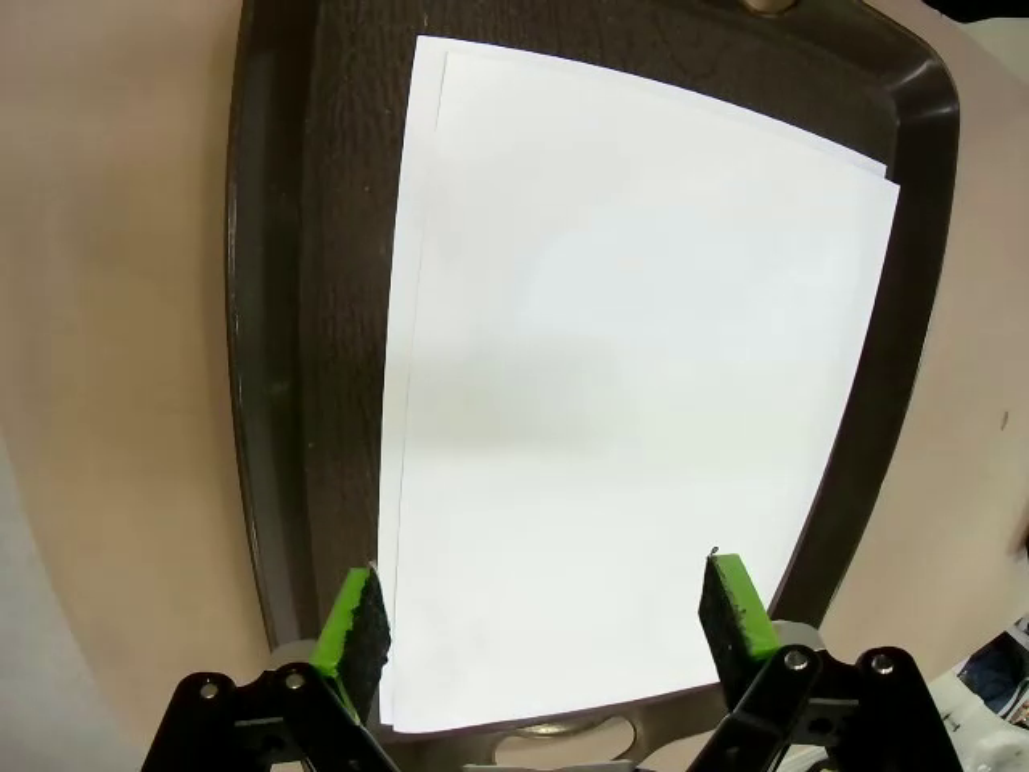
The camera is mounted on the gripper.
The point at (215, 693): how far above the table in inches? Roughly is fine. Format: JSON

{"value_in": 5}

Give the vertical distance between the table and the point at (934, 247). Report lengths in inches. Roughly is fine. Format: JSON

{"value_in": 1}

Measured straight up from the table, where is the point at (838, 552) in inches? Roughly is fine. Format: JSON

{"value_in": 1}

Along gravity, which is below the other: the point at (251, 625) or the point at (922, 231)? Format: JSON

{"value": "point at (251, 625)"}

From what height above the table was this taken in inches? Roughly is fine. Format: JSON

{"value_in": 8}

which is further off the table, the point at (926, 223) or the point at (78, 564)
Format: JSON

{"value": "point at (926, 223)"}

